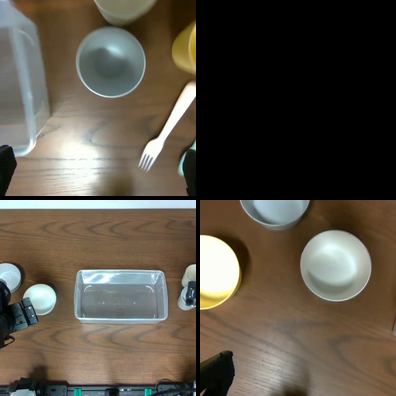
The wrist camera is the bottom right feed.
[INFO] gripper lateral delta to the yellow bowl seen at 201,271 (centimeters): left: 20.5
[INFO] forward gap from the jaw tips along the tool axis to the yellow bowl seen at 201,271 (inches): 9.3
